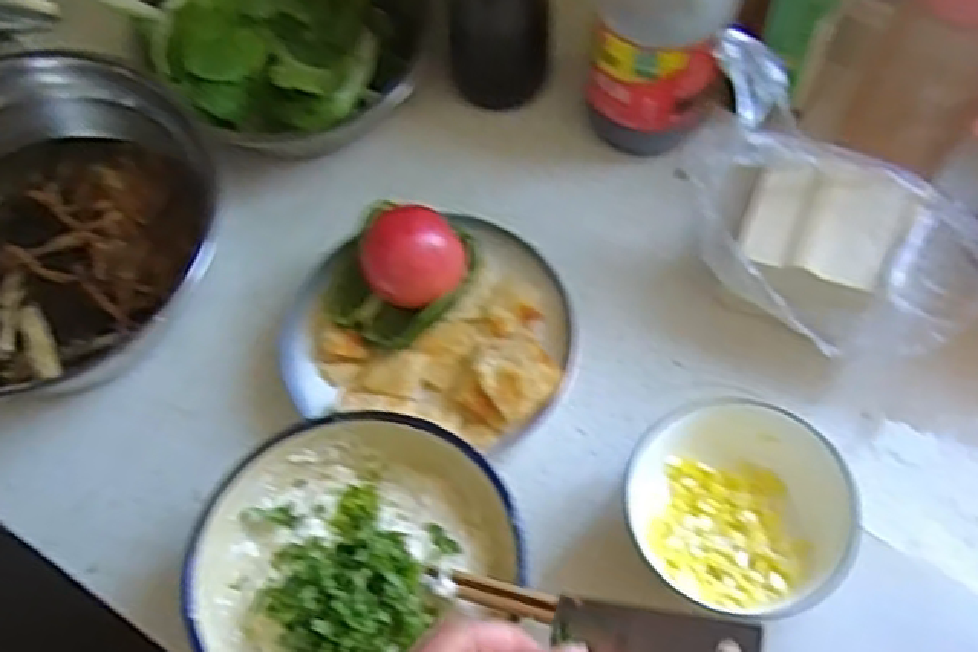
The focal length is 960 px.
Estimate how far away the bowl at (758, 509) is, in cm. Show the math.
Opposite edges: (623, 509), (861, 509)
Actual size ≈ 13.1 cm
Apparent size = 861 - 623 = 238 px
Distance from the camera = focal length × actual size / apparent size = 960 × 13.1 / 238 = 52.8 cm
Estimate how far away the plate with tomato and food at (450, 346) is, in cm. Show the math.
Opposite edges: (278, 335), (575, 335)
Actual size ≈ 18.1 cm
Apparent size = 575 - 278 = 297 px
Distance from the camera = focal length × actual size / apparent size = 960 × 18.1 / 297 = 58.5 cm
